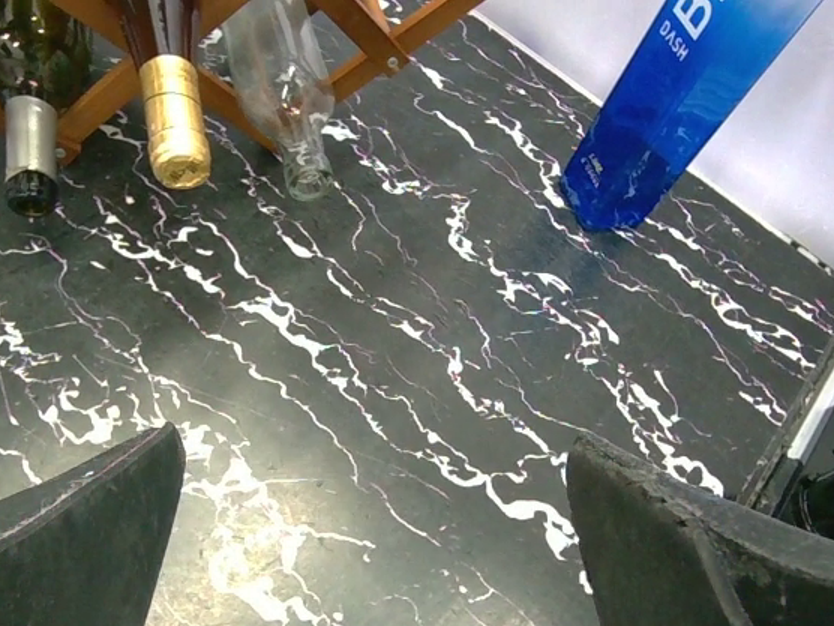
Suppose the corked wine bottle @ (159, 57) and the blue bottle @ (716, 38) trade spots. Would the corked wine bottle @ (159, 57) then be the one farther left in the image? no
Spin the picture a full turn in its own plane. Which side of the blue bottle @ (716, 38) is the corked wine bottle @ (159, 57) on then, right or left? left
